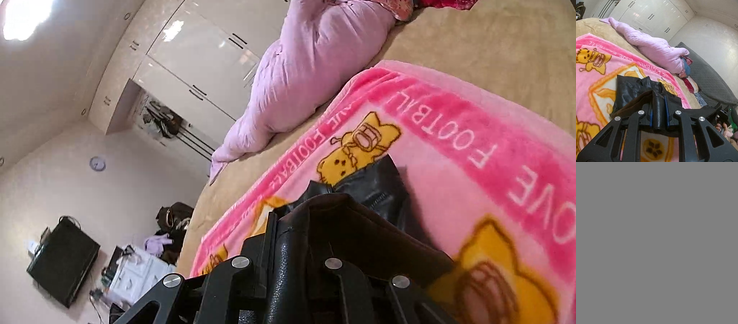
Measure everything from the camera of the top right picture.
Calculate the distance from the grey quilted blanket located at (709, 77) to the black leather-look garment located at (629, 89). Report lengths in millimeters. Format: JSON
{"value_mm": 1499}
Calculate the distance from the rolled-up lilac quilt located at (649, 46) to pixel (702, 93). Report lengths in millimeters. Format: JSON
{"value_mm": 1204}
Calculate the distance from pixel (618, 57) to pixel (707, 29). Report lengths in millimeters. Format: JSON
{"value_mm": 2609}
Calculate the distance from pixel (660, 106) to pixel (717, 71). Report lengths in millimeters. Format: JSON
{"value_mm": 1818}
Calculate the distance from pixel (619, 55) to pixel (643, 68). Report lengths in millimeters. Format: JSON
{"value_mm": 220}
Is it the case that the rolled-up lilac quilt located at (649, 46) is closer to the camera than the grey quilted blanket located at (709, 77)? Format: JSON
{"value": true}
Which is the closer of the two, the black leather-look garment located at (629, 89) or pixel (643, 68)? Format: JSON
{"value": "black leather-look garment located at (629, 89)"}
